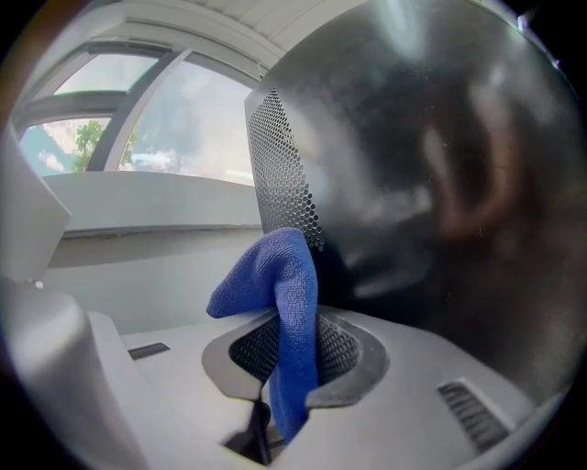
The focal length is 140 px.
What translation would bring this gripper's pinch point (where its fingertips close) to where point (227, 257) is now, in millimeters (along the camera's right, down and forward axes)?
(-121, -15, 133)

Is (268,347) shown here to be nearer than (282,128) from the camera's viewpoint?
Yes

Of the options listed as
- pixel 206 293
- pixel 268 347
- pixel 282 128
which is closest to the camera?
pixel 268 347

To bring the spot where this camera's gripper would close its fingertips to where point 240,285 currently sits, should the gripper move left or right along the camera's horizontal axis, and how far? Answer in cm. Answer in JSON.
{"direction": "left", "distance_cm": 3.1}

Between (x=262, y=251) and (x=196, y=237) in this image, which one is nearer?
(x=262, y=251)

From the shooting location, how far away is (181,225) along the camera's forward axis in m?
0.176

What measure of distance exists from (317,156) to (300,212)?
1.71 inches

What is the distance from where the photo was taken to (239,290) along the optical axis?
88 mm

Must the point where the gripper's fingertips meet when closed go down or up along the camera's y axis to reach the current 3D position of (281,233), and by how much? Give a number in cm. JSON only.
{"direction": "up", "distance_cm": 5.5}

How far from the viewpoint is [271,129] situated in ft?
0.397

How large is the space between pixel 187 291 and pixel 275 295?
18.5 cm

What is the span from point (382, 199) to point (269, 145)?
118mm

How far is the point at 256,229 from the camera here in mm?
296

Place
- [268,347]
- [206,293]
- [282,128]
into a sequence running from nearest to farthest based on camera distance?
[268,347], [282,128], [206,293]

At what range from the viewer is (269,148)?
12.4 cm

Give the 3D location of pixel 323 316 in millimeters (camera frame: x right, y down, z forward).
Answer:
(18, 52, 82)

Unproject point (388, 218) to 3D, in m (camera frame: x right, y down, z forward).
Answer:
(0.050, -0.010, 0.067)

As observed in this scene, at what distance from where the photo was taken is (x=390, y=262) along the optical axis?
0.067 m

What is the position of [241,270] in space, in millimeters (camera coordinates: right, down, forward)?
(-37, 23, 89)

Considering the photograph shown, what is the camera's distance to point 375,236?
0.236ft

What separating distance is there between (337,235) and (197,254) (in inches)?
8.98

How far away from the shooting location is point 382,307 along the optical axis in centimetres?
7.1

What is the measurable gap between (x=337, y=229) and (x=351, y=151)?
50mm

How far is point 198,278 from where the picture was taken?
19.5 cm

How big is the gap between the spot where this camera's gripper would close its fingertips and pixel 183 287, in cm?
18.3

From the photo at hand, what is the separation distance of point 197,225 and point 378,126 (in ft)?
0.822
